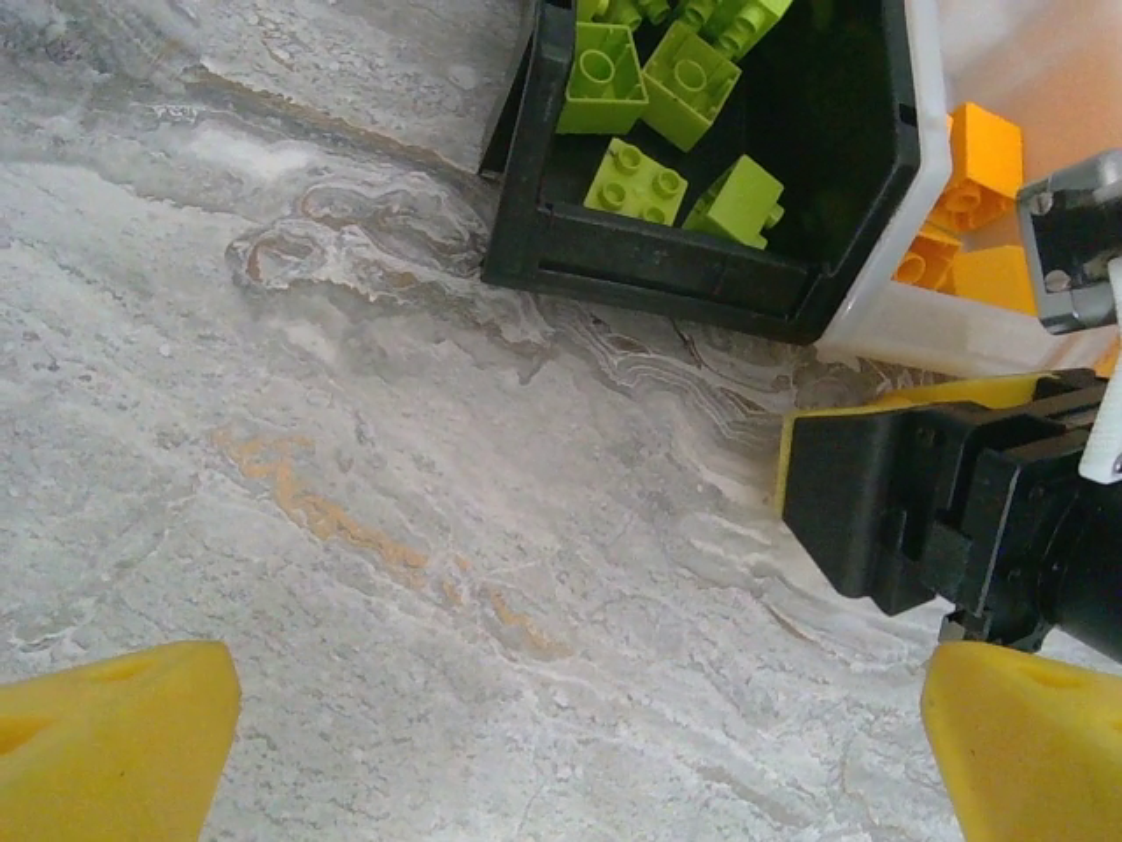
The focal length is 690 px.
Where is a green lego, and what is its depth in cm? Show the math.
Pixel: (691, 79)
Opposite edges: (653, 126), (712, 47)
Size in the image = sqrt((712 - 653)**2 + (126 - 47)**2) = 99 px
Actual size ~ 3.6 cm
Depth = focal length * actual size / size in the image = 690 * 3.6 / 99 = 25.1 cm
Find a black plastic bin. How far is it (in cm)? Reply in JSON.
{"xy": [819, 109], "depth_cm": 24.1}
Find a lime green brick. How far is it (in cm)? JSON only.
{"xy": [738, 209], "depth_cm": 23.6}
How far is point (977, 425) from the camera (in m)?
0.17
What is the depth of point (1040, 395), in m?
0.22
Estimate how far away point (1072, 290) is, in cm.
16.1
